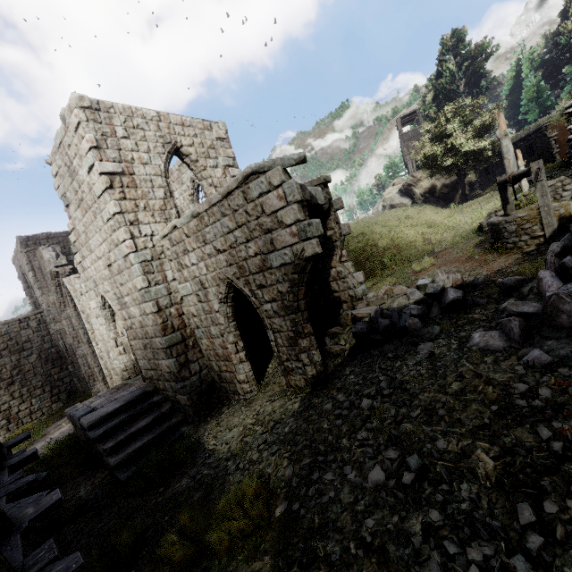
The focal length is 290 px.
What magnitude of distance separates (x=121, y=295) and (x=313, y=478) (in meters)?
9.29

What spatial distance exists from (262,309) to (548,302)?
5.75 metres

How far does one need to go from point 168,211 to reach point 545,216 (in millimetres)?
11517

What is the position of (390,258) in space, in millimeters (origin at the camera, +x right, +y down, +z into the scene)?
(5213, -1365, 14320)

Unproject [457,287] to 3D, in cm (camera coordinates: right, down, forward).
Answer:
(458, 4, 766)

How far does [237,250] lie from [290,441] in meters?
4.70

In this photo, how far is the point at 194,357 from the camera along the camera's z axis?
10023 millimetres

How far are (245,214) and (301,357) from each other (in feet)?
12.6

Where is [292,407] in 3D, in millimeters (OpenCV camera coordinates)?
(162, 2929, 6918)

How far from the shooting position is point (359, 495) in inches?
151

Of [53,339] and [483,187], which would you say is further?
[483,187]

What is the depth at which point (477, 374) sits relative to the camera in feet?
15.6

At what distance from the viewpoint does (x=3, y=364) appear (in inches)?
658

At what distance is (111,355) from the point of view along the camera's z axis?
43.6ft

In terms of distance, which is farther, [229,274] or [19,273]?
[19,273]

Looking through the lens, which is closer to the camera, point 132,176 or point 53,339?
point 132,176

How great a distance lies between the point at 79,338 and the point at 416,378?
60.6 ft

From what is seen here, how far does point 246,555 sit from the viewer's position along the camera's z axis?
3873 mm

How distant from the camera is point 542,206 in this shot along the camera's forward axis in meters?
7.66

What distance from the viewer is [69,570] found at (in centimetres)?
369

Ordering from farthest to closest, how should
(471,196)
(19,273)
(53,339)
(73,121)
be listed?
(471,196) → (19,273) → (53,339) → (73,121)

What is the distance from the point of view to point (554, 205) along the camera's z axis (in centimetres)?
768

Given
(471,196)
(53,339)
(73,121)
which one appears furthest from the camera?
(471,196)
